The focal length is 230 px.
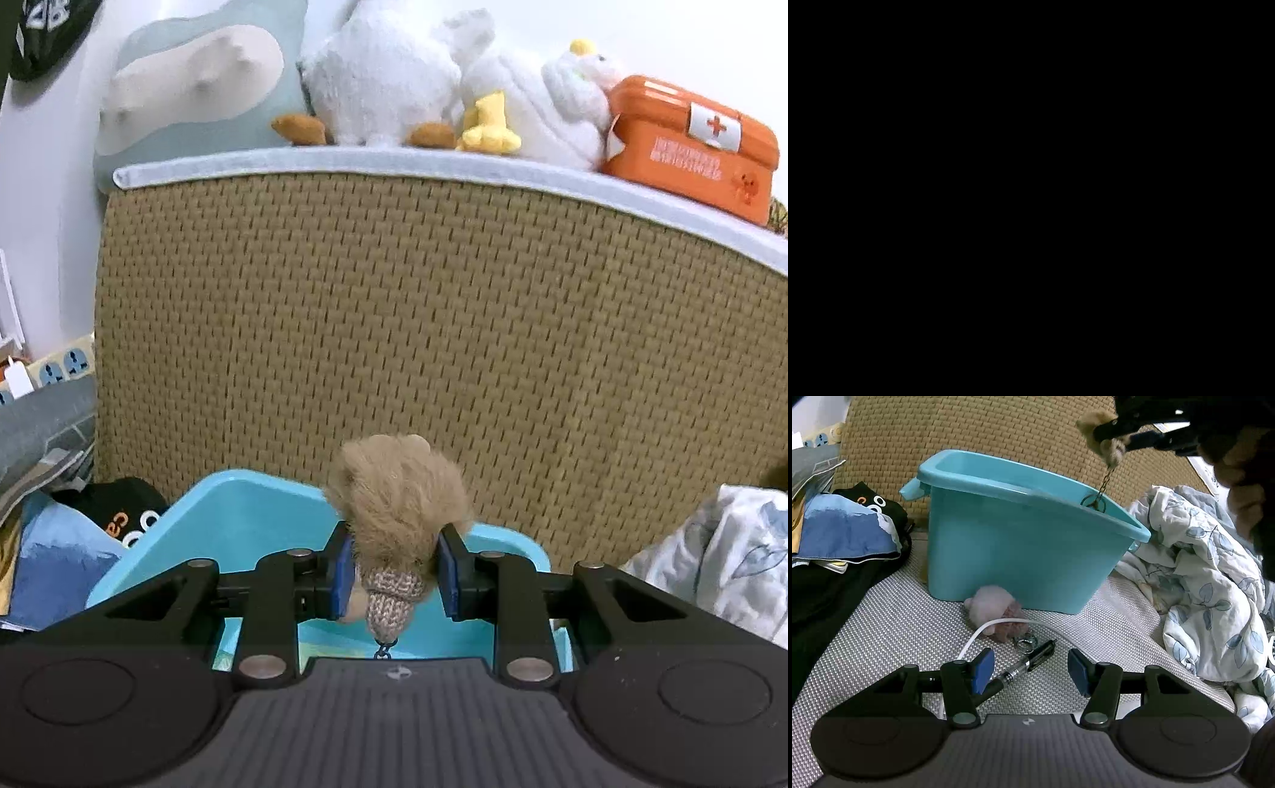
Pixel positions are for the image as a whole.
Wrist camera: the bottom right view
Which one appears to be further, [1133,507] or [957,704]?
[1133,507]

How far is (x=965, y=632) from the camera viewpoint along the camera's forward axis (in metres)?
0.237

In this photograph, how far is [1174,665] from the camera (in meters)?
0.276

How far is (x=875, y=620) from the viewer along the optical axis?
7.97 inches

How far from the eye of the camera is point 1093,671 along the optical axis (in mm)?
95

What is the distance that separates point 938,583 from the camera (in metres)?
0.243

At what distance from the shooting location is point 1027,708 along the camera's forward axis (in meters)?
0.189

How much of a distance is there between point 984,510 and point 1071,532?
0.089m

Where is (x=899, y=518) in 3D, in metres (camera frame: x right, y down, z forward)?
(-0.216, -0.132, 0.309)

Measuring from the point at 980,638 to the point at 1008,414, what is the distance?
418mm

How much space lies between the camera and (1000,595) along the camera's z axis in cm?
23.2

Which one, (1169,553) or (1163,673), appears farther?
(1169,553)

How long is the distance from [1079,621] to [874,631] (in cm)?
26.7

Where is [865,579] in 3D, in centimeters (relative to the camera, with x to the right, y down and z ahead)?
(-19.8, -2.3, 21.7)

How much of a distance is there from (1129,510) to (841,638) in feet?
1.673

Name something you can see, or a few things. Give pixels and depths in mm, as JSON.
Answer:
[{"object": "teal bin", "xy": [1021, 540], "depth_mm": 219}]

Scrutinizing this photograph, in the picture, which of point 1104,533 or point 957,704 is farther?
point 1104,533

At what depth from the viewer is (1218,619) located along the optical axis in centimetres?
27.5
